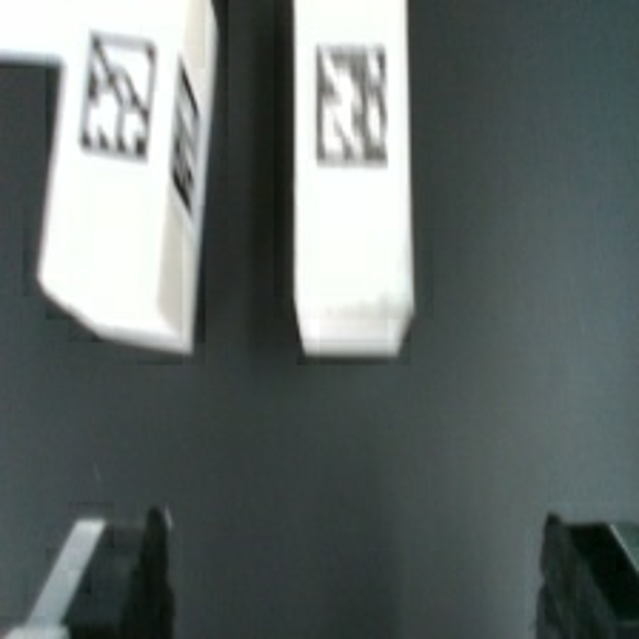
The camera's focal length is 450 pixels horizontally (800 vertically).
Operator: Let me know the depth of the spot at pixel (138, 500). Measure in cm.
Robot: 13.8 centimetres
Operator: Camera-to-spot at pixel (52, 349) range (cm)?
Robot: 14.2 centimetres
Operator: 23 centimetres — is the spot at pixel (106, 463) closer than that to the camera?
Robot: yes
